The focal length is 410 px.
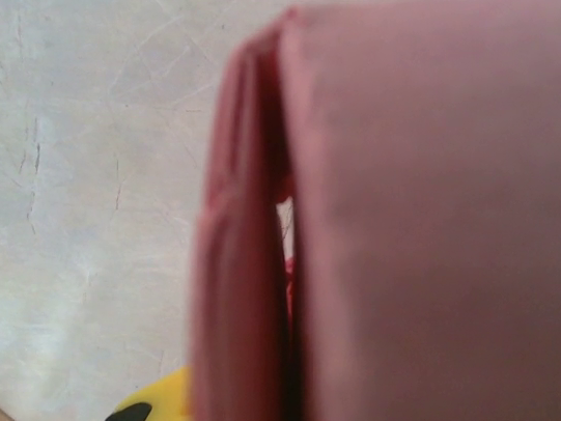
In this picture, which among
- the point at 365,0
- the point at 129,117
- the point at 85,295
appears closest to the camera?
the point at 365,0

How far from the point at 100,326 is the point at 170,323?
0.091 ft

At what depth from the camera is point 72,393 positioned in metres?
0.17

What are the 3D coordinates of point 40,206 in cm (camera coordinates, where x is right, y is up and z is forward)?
(-7.8, 0.1, 13.4)

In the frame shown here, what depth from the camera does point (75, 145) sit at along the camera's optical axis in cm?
12.3

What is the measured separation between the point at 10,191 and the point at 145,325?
63mm

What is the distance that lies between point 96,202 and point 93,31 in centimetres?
5.1

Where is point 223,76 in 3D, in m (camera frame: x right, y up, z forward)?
(-0.015, 0.036, 0.109)

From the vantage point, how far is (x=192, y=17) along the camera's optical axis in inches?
4.10

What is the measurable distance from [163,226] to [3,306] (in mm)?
76

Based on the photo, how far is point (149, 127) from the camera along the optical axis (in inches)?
4.63

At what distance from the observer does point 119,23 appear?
10.7 centimetres

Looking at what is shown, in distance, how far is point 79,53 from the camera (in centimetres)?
11.2

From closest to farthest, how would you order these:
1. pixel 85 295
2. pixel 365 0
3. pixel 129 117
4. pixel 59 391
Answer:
pixel 365 0 → pixel 129 117 → pixel 85 295 → pixel 59 391

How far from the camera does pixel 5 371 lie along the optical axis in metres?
0.17

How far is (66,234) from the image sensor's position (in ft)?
0.45

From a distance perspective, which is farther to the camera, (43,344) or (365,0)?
(43,344)

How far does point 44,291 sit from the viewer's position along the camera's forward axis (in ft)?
0.48

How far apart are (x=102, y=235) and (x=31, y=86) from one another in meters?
0.05

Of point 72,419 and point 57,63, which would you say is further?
point 72,419

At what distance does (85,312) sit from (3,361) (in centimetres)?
4.9

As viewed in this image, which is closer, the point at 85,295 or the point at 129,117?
the point at 129,117

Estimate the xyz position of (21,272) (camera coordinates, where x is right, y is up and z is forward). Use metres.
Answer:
(-0.092, -0.022, 0.146)
